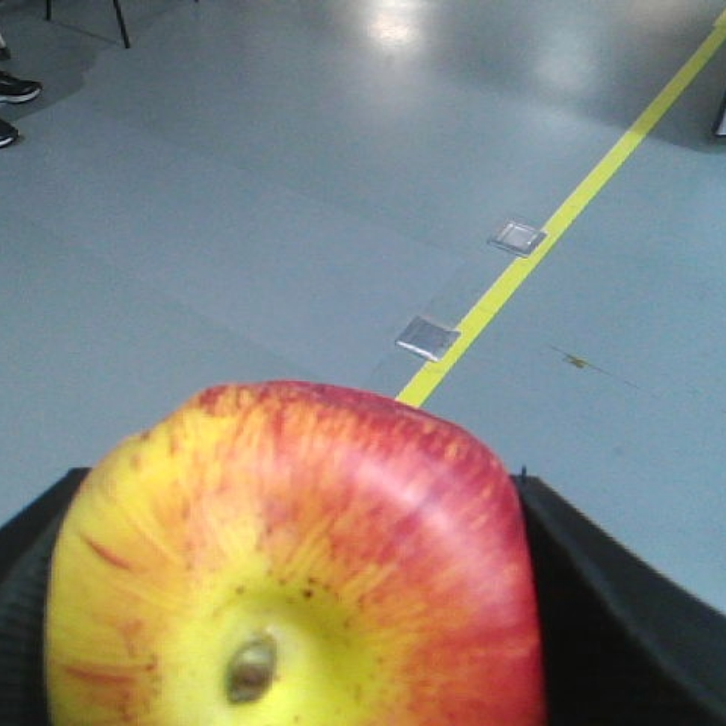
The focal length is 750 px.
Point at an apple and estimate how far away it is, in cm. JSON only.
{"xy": [301, 552], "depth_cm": 9.0}
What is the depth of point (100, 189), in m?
2.260
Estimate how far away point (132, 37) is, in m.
2.967
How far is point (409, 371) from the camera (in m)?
1.672
